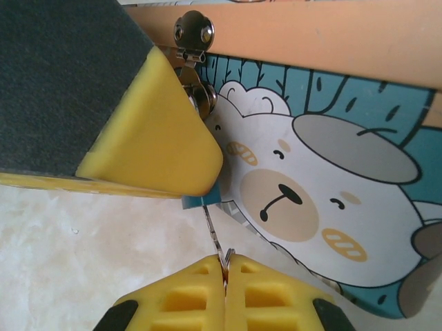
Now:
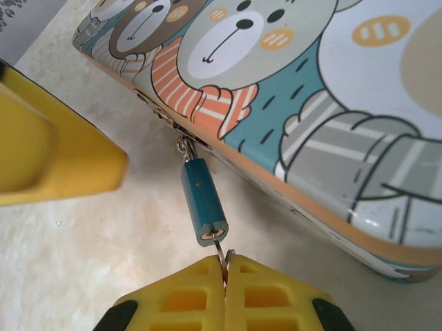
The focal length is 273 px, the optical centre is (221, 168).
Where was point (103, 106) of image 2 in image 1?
hidden
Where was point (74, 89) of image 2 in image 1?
hidden
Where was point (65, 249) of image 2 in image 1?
[86, 257]
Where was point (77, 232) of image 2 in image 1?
[100, 243]
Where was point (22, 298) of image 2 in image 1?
[30, 300]
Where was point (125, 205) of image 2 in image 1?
[157, 225]
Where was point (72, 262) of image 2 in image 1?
[97, 270]
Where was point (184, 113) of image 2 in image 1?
moved
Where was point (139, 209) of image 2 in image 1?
[172, 231]
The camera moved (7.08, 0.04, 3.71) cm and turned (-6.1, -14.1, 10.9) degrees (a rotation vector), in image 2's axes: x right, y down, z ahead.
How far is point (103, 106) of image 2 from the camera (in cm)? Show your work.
Match in image 1: hidden, so can't triangulate
Estimated depth: about 24.5 cm
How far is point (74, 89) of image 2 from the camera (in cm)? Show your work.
Match in image 1: hidden, so can't triangulate
Estimated depth: about 29.7 cm
